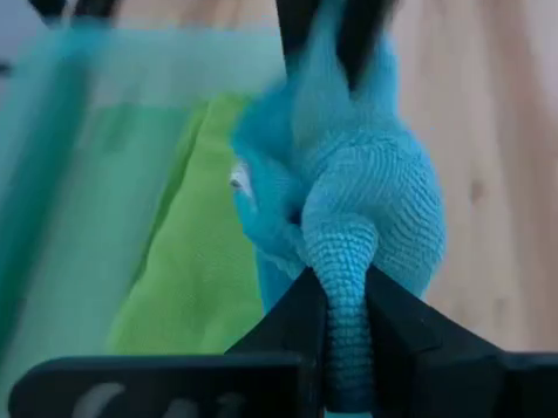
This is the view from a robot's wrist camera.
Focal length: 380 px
the lime green towel at (x=188, y=252) or the spot at pixel (x=88, y=390) nearer to camera
Tell me briefly.
The spot at pixel (x=88, y=390) is closest.
From the camera's point of view, how much farther is the spot at pixel (x=372, y=324) than the spot at pixel (x=149, y=363)? Tell me briefly.
Just about 4.0 centimeters.
Say the depth of the spot at pixel (x=300, y=40). Tell me briefly.
That's 11.3 centimeters.
Distance of the spot at pixel (x=223, y=173) relative to the lime green towel at (x=188, y=252)? Tell me briefly.
Best guess: 5.0 centimeters.
How far is the spot at pixel (x=223, y=173) from me, looking through this camera? Tell me briefly.
22.6 centimeters, roughly.
Please tell me the depth of the spot at pixel (x=176, y=324) as seen from the camera. Tell me briefly.
It's 19.6 centimeters away.
